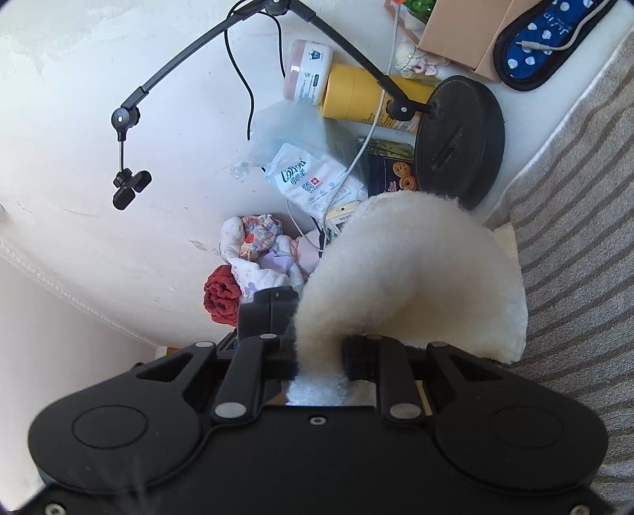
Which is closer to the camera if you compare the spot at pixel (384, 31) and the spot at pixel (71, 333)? spot at pixel (384, 31)
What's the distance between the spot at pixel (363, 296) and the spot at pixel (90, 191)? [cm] 90.3
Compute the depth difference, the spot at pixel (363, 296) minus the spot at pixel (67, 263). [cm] -101.1
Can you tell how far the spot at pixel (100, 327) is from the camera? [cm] 205.1
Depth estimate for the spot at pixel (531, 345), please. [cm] 17.6
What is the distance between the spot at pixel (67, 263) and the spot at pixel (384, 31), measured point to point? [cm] 163.2
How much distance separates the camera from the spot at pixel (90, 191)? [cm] 65.7
